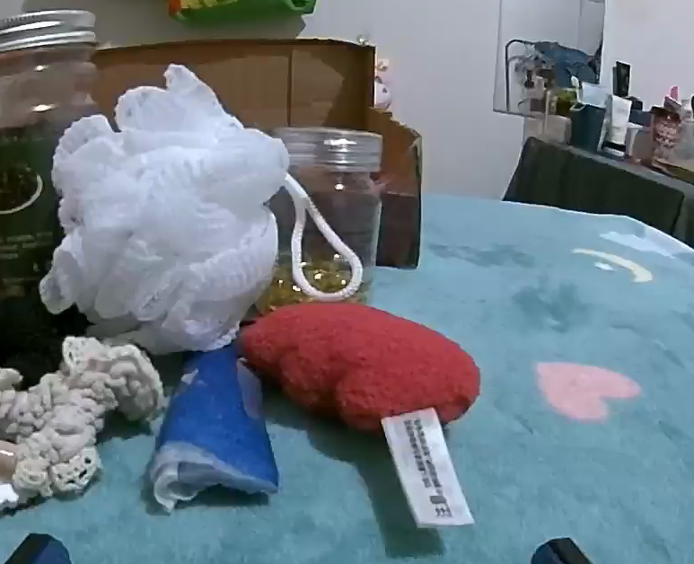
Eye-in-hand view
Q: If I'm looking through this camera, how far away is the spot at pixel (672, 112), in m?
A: The camera is 1.121 metres from the spot at pixel (672, 112).
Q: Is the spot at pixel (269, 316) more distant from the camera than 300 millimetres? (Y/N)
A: N
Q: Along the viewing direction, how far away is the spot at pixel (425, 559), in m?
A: 0.107 metres or so.
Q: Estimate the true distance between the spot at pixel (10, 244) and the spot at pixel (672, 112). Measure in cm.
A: It comes to 137.4 centimetres.
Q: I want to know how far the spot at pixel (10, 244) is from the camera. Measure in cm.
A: 16.6 centimetres from the camera.
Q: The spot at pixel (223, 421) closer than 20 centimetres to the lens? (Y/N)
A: Y
